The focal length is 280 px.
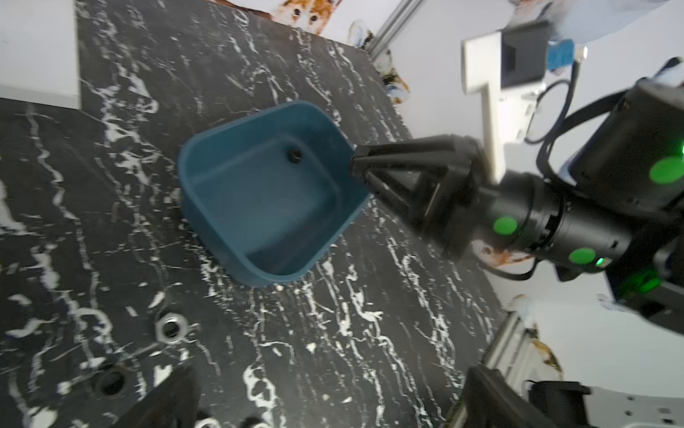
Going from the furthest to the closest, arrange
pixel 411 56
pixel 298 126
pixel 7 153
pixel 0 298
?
pixel 411 56 > pixel 298 126 > pixel 7 153 > pixel 0 298

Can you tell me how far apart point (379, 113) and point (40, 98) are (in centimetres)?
55.5

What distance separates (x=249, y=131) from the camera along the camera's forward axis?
0.337 m

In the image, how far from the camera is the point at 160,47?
0.360 metres

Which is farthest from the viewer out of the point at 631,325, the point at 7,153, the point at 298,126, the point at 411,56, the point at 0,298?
the point at 411,56

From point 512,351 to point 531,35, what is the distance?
58.8 centimetres

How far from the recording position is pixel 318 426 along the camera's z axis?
0.289 meters

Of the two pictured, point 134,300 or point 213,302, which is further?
point 213,302

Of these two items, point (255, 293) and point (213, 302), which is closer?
point (213, 302)

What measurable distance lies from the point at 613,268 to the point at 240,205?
0.360m

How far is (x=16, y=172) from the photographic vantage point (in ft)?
0.733

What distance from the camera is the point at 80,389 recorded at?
196mm

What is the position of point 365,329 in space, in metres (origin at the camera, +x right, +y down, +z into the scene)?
(0.031, 0.146, 0.378)

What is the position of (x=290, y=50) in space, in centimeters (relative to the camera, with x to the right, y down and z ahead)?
(-9.8, -28.8, 53.6)

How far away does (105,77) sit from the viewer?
0.985 ft

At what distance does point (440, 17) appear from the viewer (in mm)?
668

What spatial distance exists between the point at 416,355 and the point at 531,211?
282 millimetres

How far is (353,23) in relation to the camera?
68.0cm

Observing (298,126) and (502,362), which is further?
(502,362)

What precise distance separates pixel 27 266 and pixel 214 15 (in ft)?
1.342

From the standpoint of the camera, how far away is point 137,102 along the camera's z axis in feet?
1.022

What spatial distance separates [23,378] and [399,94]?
786 mm

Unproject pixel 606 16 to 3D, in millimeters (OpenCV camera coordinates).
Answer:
(432, -301, 482)
